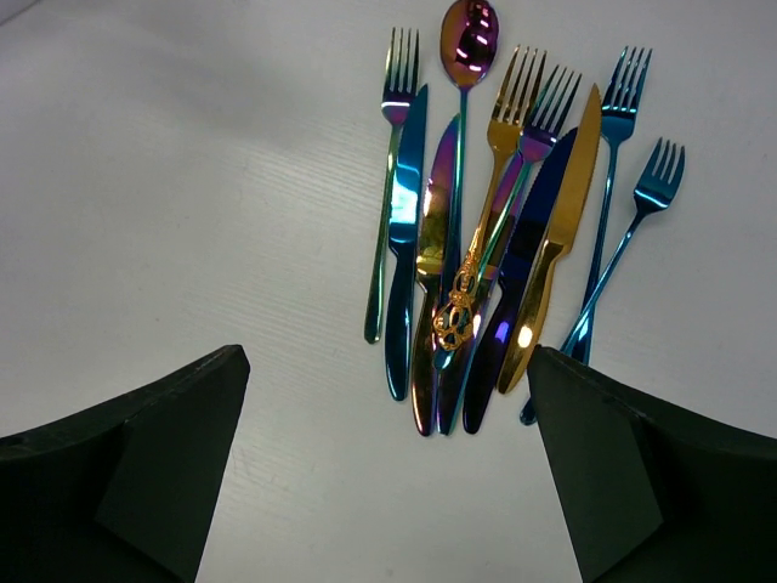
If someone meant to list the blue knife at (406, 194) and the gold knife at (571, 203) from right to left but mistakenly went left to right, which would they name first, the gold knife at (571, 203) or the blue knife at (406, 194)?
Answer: the blue knife
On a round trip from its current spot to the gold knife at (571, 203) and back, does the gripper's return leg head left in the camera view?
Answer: yes
